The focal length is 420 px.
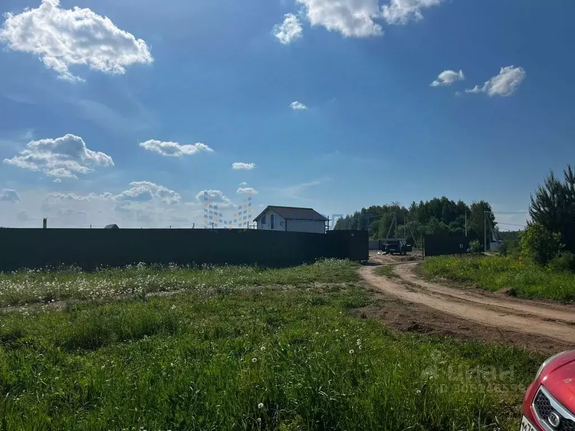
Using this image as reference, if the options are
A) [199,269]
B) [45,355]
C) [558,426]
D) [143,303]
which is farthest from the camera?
[199,269]

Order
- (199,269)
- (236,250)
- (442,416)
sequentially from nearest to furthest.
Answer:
(442,416)
(199,269)
(236,250)

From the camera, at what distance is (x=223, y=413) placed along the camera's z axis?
3.34 meters

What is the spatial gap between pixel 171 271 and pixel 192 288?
5.09 meters

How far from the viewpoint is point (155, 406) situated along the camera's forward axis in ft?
11.7

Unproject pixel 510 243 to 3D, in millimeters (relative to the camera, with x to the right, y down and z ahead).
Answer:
(15239, 1898, 28766)

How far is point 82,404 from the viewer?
3.95 metres

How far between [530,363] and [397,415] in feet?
9.66

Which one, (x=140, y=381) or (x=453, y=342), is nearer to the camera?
(x=140, y=381)

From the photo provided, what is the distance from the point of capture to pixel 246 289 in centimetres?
1266

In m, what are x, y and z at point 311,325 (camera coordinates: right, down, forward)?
(0.39, 1.80, 6.86)

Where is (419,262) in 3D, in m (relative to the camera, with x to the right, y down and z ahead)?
(9.25, 3.28, 29.47)

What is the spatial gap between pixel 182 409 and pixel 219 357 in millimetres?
1368

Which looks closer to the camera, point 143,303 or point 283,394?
point 283,394

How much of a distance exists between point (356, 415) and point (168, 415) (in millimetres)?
1501

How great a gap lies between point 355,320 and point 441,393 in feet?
14.9

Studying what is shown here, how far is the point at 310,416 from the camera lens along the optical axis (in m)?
3.21

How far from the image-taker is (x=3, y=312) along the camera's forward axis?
9133 millimetres

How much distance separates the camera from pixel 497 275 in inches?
603

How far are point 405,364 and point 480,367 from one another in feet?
3.94

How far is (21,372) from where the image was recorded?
4773mm

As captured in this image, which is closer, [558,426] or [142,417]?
[558,426]

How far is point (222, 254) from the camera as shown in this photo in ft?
76.2
